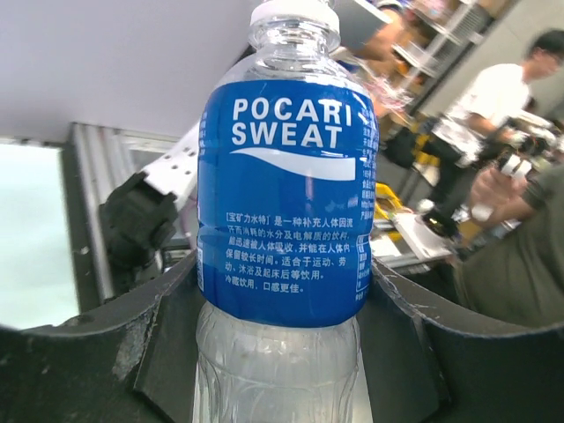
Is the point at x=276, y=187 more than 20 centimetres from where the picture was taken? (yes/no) No.
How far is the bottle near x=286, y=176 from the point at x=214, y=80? 67.4 centimetres.
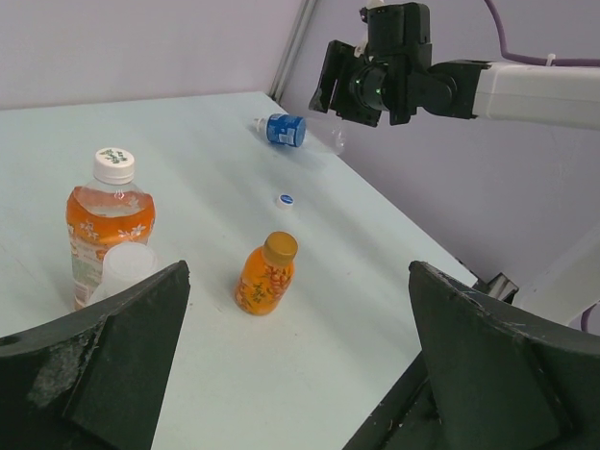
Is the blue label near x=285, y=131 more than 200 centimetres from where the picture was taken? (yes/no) No.
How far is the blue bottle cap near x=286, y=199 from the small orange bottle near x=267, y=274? 25.3 centimetres.
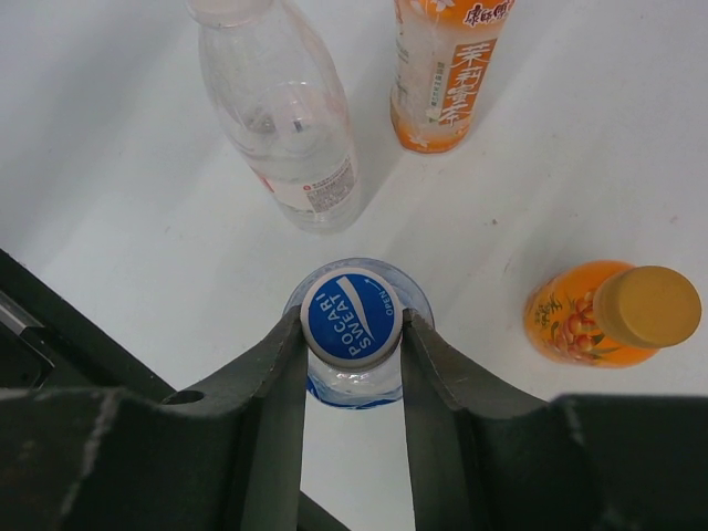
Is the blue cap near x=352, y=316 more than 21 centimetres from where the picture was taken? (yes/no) No.
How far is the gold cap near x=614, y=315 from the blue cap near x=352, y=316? 15.0 centimetres.
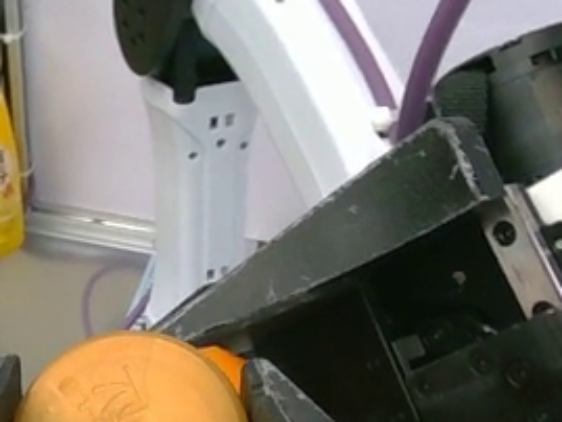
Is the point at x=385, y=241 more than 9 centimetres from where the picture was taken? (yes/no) Yes.
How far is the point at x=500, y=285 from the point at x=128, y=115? 71.2 centimetres.
